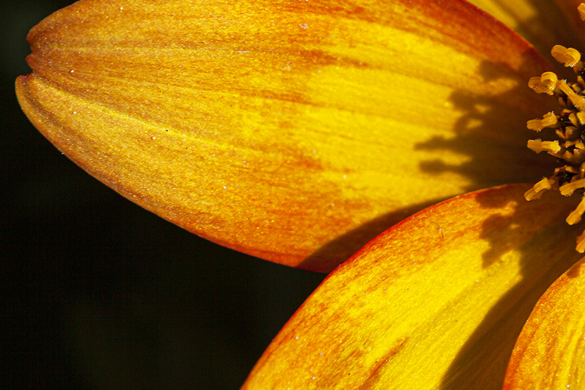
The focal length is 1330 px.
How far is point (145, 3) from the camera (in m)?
0.042
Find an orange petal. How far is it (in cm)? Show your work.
Pixel: (285, 101)
Edge pixels: (18, 87), (541, 112)
Size in pixels = sqrt((541 - 18)^2 + (112 - 87)^2) = 524 px
True size ≈ 1.7 cm
Distance from the camera = focal length * true size / size in pixels = 1330 * 1.7 / 524 = 4.3 cm
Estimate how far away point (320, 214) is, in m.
0.044
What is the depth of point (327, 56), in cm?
4.4
